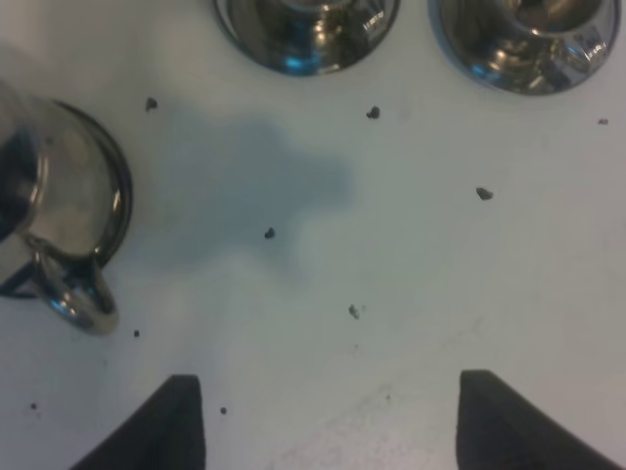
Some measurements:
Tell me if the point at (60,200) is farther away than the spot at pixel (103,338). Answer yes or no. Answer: No.
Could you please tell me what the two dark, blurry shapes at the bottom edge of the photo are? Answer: They appear to be the fingers of the gripper that the camera is mounted on.
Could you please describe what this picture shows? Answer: Shiny metal items, including two round pieces at the top and a larger vessel-like one on the left, sit on a pale surface scattered with small dark bits, with two dark gripper fingers at the bottom edge.
